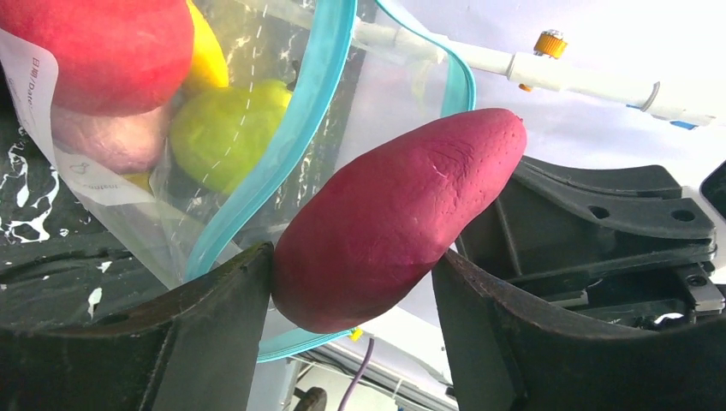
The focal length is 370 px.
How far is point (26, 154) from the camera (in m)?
0.24
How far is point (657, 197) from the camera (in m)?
0.17
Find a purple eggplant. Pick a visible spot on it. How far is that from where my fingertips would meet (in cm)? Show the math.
Where the fingertips would meet: at (350, 253), depth ≈ 14.9 cm
Purple eggplant: at (402, 210), depth ≈ 11.7 cm
Forward = object depth - fingertip depth = 11.7 - 14.9 = -3.2 cm
Right of the fingertips ≈ 1.7 cm
Down from the fingertips ≈ -1.7 cm
Distance = √(forward² + right² + down²) = √((-3.2)² + 1.7² + (-1.7)²) = 4.0 cm
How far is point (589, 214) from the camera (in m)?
0.16
